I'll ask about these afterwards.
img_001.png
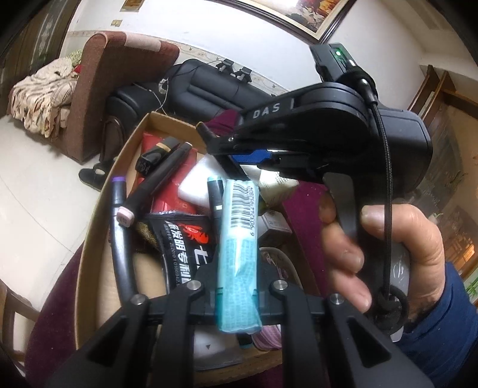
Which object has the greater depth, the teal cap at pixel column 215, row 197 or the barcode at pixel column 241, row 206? the teal cap
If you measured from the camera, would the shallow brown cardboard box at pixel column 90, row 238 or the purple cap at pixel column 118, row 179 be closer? the shallow brown cardboard box
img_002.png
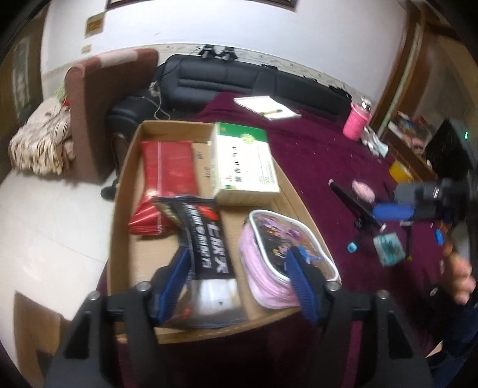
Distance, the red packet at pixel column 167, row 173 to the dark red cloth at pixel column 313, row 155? 350 mm
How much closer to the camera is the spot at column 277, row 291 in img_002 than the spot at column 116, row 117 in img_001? 782 mm
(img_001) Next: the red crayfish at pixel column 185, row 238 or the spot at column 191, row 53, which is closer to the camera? the red crayfish at pixel column 185, row 238
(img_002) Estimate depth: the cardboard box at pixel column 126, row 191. 176 mm
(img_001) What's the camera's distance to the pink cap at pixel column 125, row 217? 102 mm
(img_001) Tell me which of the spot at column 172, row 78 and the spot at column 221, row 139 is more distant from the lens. the spot at column 172, row 78
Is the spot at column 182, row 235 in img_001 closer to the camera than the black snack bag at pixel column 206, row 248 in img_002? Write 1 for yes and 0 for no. 1
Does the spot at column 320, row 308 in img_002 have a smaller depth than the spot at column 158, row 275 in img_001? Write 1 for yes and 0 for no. 1
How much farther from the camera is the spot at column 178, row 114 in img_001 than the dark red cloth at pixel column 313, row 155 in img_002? 873 mm
